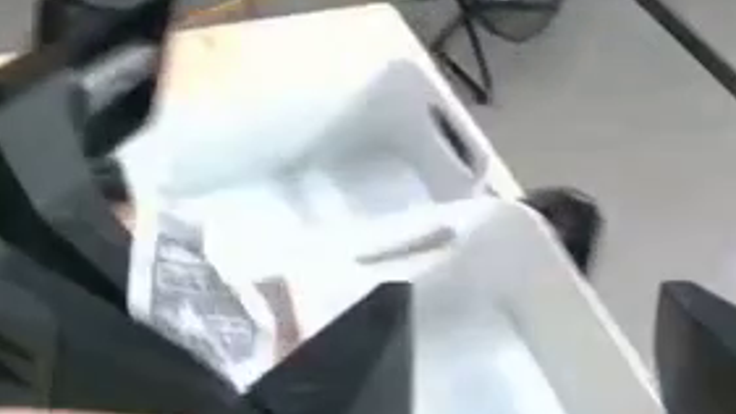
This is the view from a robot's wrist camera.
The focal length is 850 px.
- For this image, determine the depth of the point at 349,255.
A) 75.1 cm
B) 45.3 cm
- B
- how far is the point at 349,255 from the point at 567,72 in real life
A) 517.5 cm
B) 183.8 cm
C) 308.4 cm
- B
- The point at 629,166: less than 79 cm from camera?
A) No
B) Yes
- A
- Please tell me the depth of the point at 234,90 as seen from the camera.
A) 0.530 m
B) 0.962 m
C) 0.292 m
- A
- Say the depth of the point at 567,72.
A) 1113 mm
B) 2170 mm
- B
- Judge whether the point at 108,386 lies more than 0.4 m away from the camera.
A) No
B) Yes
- A
